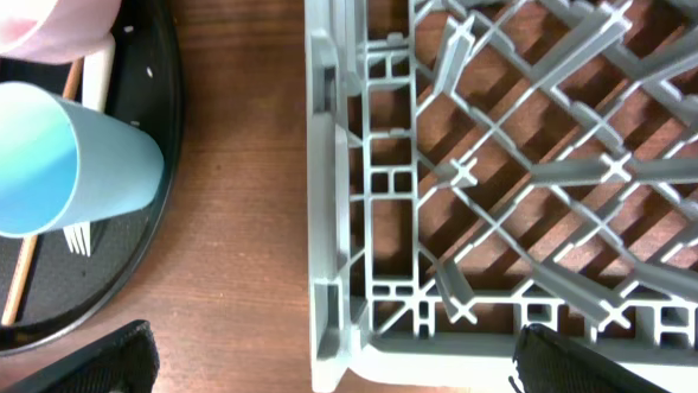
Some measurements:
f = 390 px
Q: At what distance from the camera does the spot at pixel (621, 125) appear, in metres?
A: 0.222
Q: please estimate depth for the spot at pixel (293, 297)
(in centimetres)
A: 25.6
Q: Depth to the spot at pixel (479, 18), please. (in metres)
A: 0.208
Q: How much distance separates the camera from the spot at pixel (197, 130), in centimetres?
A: 26.6
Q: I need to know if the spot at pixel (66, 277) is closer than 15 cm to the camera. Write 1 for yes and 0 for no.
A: 0
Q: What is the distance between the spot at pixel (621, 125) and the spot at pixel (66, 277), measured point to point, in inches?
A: 15.2
